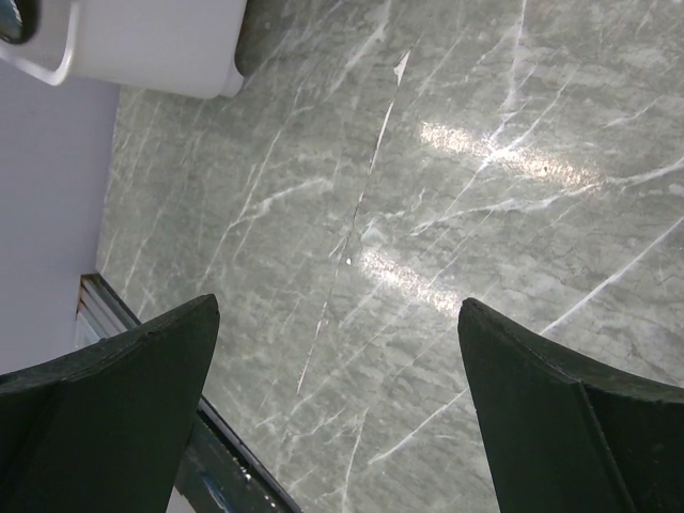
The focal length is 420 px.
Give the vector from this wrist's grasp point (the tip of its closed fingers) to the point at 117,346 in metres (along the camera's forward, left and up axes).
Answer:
(-0.053, 0.048, -0.003)

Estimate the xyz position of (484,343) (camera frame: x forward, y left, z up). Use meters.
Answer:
(0.119, -0.038, -0.025)

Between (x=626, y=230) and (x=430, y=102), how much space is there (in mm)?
159

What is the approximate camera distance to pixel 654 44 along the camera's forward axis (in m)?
0.226

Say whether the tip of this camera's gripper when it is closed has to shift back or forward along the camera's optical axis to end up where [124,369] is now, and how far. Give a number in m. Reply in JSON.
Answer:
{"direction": "back", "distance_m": 0.060}

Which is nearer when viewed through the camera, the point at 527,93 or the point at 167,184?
the point at 527,93

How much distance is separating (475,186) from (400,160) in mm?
66

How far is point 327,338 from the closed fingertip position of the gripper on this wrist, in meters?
0.245

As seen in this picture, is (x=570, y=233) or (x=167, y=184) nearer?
(x=570, y=233)

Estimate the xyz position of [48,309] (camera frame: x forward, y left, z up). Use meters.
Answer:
(0.741, 0.537, -0.099)

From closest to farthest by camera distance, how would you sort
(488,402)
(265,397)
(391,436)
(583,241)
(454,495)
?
(488,402), (583,241), (454,495), (391,436), (265,397)

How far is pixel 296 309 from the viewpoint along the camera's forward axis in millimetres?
410

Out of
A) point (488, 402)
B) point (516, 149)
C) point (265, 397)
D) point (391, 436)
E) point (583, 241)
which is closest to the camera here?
point (488, 402)

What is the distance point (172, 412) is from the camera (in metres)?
0.113

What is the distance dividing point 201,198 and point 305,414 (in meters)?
0.281

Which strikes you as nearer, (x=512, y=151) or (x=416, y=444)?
(x=512, y=151)

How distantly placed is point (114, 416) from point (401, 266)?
0.867 feet

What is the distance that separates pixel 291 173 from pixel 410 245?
151mm

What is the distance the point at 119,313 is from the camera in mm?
667

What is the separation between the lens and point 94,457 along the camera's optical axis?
0.261 ft

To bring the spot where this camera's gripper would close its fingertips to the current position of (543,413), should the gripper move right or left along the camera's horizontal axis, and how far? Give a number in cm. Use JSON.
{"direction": "right", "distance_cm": 4.3}

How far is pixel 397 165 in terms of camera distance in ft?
1.090

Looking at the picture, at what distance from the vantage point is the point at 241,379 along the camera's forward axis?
0.473 meters

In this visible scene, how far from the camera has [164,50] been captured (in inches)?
14.34

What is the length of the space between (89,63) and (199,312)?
0.300 m

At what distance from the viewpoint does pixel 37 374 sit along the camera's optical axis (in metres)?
0.079

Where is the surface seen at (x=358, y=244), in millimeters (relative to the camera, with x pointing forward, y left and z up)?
(360, -8, 8)
